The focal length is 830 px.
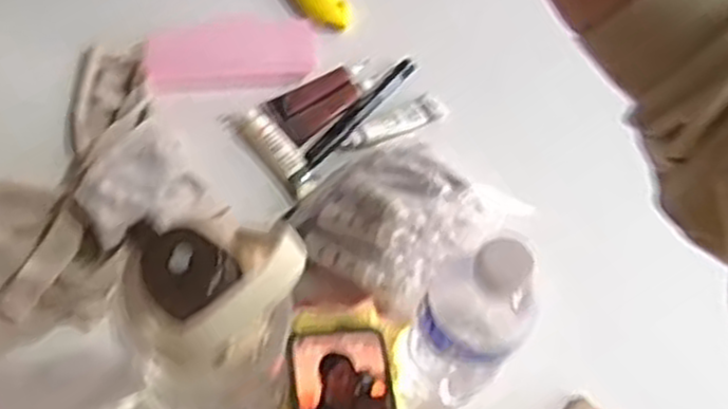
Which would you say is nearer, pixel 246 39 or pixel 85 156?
pixel 85 156

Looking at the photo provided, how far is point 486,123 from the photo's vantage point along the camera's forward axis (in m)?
0.954

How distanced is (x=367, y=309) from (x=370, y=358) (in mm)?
41

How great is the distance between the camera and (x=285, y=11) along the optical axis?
31.87 inches

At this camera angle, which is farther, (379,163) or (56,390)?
(379,163)

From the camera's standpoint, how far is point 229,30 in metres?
0.780

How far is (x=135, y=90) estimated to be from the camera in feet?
2.397

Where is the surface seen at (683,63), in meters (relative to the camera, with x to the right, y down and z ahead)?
(0.124, -0.056, 0.345)

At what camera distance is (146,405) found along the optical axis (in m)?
0.595

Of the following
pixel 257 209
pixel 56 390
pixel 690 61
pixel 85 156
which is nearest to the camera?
pixel 690 61

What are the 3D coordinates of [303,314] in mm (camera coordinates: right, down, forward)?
(-49, 86, 649)

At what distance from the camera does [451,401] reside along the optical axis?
64.0 cm

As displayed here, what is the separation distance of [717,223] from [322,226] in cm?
35.5

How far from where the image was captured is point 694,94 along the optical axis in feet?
1.134

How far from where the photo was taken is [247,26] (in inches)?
30.59

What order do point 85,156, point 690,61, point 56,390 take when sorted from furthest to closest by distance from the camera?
point 85,156 → point 56,390 → point 690,61

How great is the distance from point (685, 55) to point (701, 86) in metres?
0.013

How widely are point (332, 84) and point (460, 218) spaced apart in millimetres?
191

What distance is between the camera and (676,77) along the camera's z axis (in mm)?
348

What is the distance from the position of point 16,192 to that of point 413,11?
47.2cm

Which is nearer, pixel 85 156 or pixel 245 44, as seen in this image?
pixel 85 156

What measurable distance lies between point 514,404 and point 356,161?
0.230m

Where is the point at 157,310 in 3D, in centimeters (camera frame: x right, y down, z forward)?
(-11.1, 5.7, 43.4)
